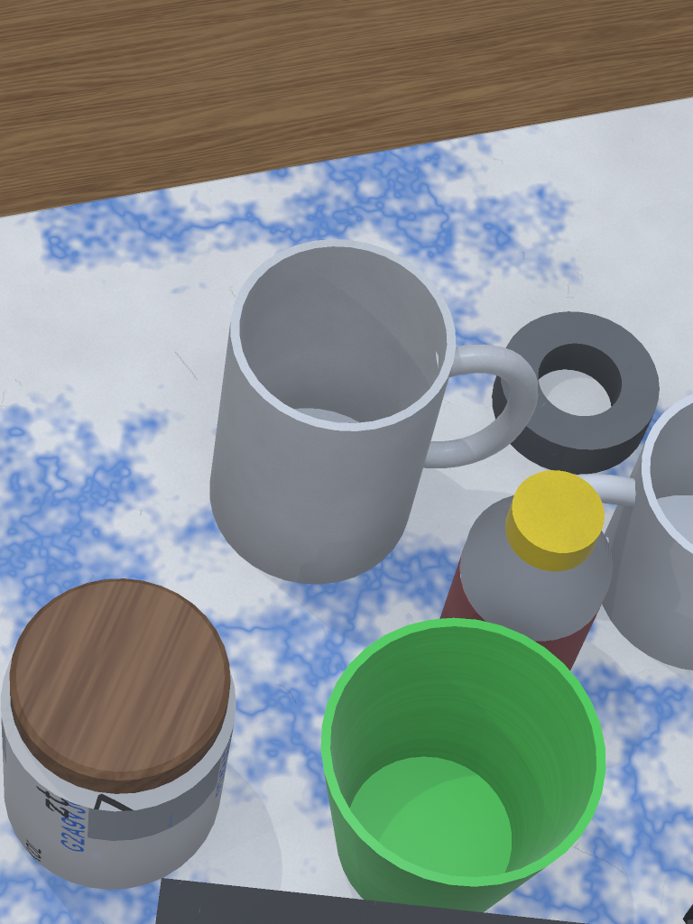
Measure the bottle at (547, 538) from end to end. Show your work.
Actual size ~ 5.6 cm
Opposite edges: (511, 629), (573, 474)
Size in pixels = sqrt((573 - 511)**2 + (629 - 474)**2) = 167 px
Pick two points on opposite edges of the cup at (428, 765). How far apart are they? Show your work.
Actual size ~ 8.9 cm
Opposite edges: (323, 765), (605, 765)
Size in pixels = 605 - 323 = 282 px
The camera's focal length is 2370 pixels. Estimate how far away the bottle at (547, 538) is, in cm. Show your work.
Distance from the camera = focal length * actual size / size in pixels = 2370 * 5.6 / 167 = 79.5 cm
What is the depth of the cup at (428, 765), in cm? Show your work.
Distance from the camera = focal length * actual size / size in pixels = 2370 * 8.9 / 282 = 74.8 cm
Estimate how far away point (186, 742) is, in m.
0.715
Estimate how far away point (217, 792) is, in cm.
77.1
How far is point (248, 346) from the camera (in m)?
0.821
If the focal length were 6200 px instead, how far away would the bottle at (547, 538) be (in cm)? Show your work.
Distance from the camera = focal length * actual size / size in pixels = 6200 * 5.6 / 167 = 207.9 cm
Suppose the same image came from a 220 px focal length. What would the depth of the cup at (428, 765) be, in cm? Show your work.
Distance from the camera = focal length * actual size / size in pixels = 220 * 8.9 / 282 = 6.9 cm
